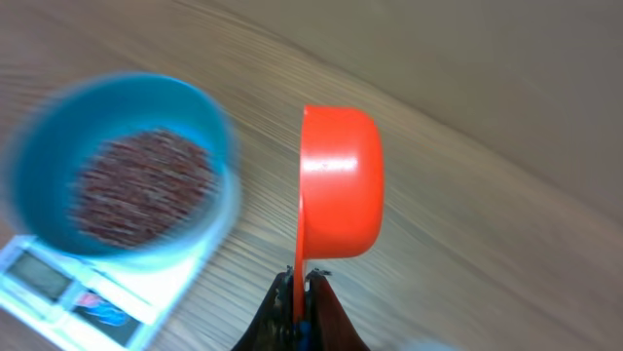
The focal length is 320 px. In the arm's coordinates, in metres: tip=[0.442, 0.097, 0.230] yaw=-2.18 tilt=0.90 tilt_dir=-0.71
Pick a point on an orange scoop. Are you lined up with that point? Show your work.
Orange scoop: pixel (341, 186)
Spot straight below the gripper: (276, 319)
Error right in the picture ≈ 0.010 m
Error up in the picture ≈ 0.030 m
Picture right, in the arm's axes = (cos(yaw), sin(yaw)) = (cos(-2.18), sin(-2.18)) = (-0.572, -0.820)
Picture up, in the arm's axes = (-sin(yaw), cos(yaw)) = (0.820, -0.572)
Move = error right × picture right + error up × picture up = 0.010 × (-0.572, -0.820) + 0.030 × (0.820, -0.572) = (0.019, -0.025) m
Goal = tip + move = (0.442, 0.097) + (0.019, -0.025) = (0.461, 0.072) m
Length of the move = √(0.019² + (-0.025)²) = 0.031 m
Lined up (within 0.02 m)? 0.031 ≥ 0.02, so no
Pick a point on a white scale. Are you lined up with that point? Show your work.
White scale: pixel (95, 303)
Spot straight below the gripper: (276, 319)
Error right in the picture ≈ -0.161 m
Error up in the picture ≈ 0.009 m
Picture right, in the arm's axes = (cos(yaw), sin(yaw)) = (cos(-2.18), sin(-2.18)) = (-0.572, -0.820)
Picture up, in the arm's axes = (-sin(yaw), cos(yaw)) = (0.820, -0.572)
Move = error right × picture right + error up × picture up = -0.161 × (-0.572, -0.820) + 0.009 × (0.820, -0.572) = (0.099, 0.127) m
Goal = tip + move = (0.442, 0.097) + (0.099, 0.127) = (0.541, 0.224) m
Length of the move = √(0.099² + 0.127²) = 0.161 m
Lined up (within 0.02 m)? 0.161 ≥ 0.02, so no
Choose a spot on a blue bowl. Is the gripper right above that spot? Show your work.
Blue bowl: pixel (124, 103)
Spot straight below the gripper: (276, 319)
Error right in the picture ≈ -0.160 m
Error up in the picture ≈ 0.182 m
Picture right, in the arm's axes = (cos(yaw), sin(yaw)) = (cos(-2.18), sin(-2.18)) = (-0.572, -0.820)
Picture up, in the arm's axes = (-sin(yaw), cos(yaw)) = (0.820, -0.572)
Move = error right × picture right + error up × picture up = -0.160 × (-0.572, -0.820) + 0.182 × (0.820, -0.572) = (0.241, 0.027) m
Goal = tip + move = (0.442, 0.097) + (0.241, 0.027) = (0.683, 0.124) m
Length of the move = √(0.241² + 0.027²) = 0.243 m
Lined up (within 0.02 m)? 0.243 ≥ 0.02, so no
